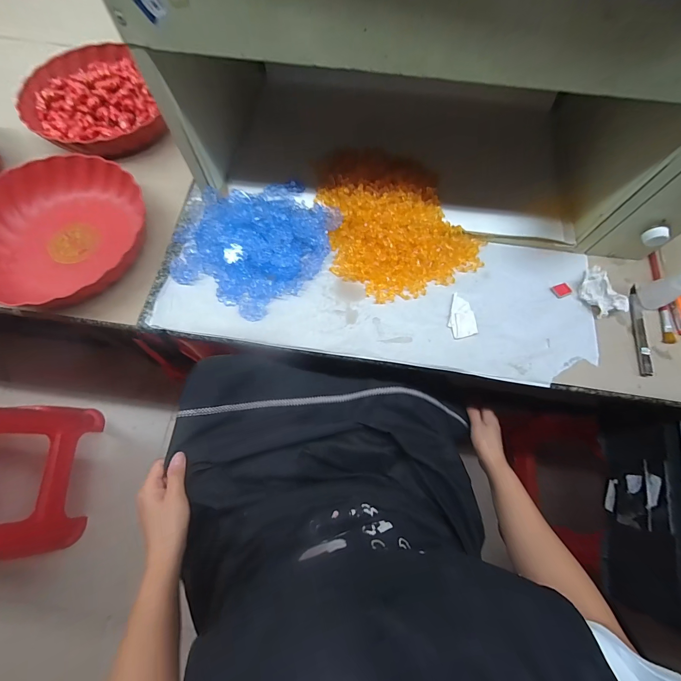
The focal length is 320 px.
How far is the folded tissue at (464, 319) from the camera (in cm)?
43.9
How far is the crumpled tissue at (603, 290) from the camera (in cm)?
44.7
